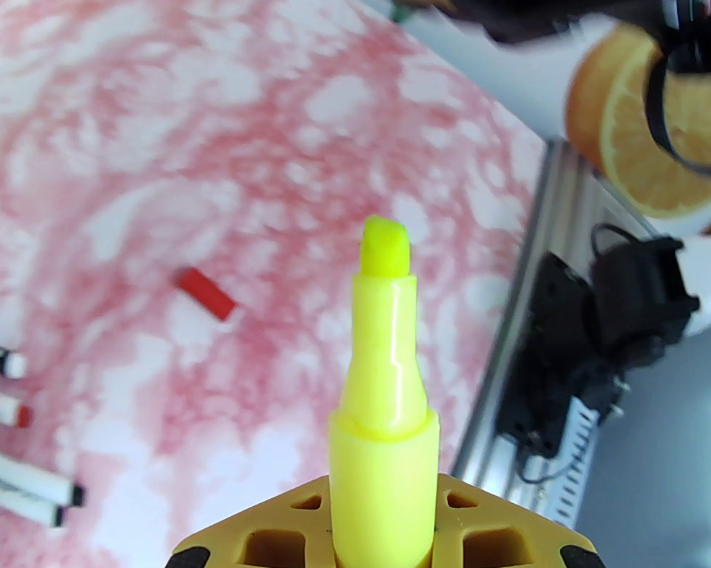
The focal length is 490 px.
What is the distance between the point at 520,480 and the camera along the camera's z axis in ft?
1.14

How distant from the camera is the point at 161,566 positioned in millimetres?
222

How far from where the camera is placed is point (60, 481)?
205 mm

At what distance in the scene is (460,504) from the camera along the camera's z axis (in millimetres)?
80

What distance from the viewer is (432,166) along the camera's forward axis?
0.44 meters

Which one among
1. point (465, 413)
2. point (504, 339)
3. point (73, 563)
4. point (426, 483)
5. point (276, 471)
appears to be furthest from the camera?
point (504, 339)

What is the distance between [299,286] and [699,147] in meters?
0.53

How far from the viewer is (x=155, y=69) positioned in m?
0.34

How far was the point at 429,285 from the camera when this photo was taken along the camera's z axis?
383 millimetres

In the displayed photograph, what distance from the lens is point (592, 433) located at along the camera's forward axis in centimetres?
39.7

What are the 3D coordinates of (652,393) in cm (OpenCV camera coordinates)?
(33.2, 12.9, 46.3)

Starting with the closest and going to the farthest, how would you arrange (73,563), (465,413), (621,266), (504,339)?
(73,563) → (621,266) → (465,413) → (504,339)

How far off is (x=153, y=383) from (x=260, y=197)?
15.4 cm

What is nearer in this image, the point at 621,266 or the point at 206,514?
the point at 206,514

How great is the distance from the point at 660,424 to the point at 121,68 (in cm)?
64.0

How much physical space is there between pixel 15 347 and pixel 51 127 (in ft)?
0.53

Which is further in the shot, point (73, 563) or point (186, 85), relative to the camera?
point (186, 85)

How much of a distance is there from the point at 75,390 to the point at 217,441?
9.0 cm

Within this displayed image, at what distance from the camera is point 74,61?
0.31 metres

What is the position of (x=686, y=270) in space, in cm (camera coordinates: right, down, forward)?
(22.8, -0.6, 27.9)

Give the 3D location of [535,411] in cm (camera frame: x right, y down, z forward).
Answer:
(14.4, 10.5, 36.5)

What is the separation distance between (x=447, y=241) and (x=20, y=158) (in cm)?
34.8

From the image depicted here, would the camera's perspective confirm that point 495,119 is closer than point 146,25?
No
